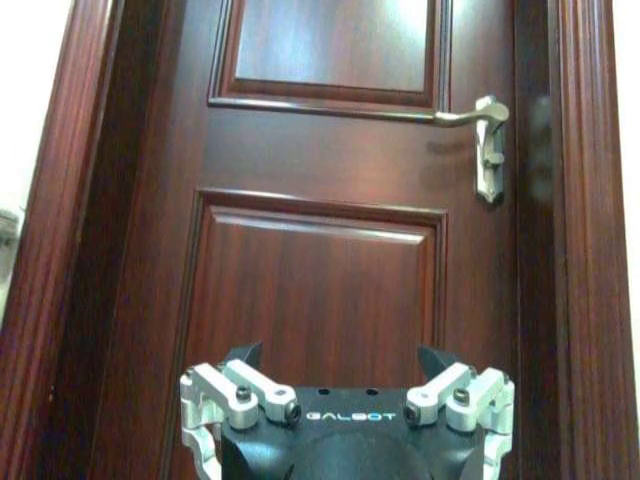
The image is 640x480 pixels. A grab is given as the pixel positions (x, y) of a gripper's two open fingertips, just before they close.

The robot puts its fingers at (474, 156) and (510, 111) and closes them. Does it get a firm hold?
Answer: No

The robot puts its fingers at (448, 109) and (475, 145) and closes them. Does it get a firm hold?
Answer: Yes

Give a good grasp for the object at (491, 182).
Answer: [[474, 104], [474, 142]]

